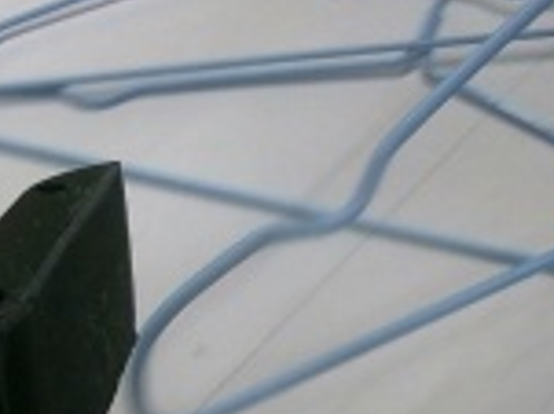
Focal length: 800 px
For this image, is point [115, 141] less than 14 cm away from the camera? Return a boolean.

False

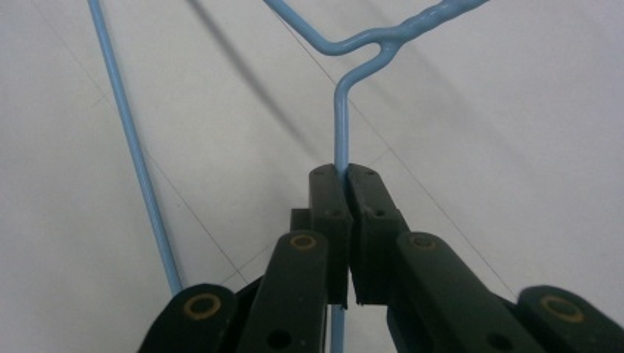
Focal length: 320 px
For this image, is point [74, 274] less than 20 cm away from the camera? Return a boolean.

True

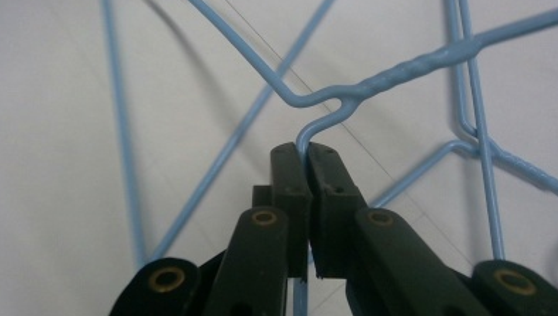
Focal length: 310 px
For this image, is point [340, 180] less than 5.2 cm away from the camera? Return a boolean.

False

